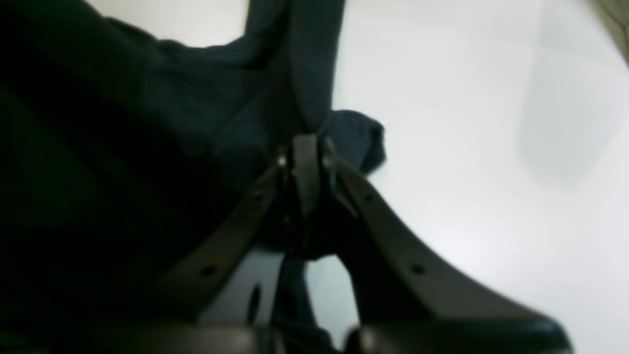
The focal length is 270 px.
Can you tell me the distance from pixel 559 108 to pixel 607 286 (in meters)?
0.17

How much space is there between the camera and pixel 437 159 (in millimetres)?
227

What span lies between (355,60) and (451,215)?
0.15 m

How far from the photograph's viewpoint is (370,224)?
2.88 inches

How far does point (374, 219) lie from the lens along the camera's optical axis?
0.07m

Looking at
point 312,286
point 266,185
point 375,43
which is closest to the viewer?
point 266,185

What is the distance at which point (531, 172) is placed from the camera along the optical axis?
0.24 meters

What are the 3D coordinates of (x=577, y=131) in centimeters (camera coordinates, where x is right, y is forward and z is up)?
(26.5, 26.9, 4.7)

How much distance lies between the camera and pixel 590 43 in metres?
0.31

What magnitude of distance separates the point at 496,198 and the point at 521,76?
0.14 metres

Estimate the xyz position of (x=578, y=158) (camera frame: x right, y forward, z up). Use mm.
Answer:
(255, 258, 18)

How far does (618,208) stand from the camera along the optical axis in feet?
0.82

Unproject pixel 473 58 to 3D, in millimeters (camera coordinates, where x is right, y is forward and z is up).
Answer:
(159, 269, 120)

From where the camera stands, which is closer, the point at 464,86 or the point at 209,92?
the point at 209,92

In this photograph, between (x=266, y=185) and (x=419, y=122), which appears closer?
(x=266, y=185)

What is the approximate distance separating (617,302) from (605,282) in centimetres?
1.8

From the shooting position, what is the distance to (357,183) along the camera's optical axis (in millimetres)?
94

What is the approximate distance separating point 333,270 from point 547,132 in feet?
0.82

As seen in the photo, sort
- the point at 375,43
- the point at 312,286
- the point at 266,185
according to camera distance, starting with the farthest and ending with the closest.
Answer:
1. the point at 375,43
2. the point at 312,286
3. the point at 266,185

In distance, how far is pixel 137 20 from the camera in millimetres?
208

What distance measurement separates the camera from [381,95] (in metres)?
0.23

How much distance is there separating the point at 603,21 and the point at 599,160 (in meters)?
0.21
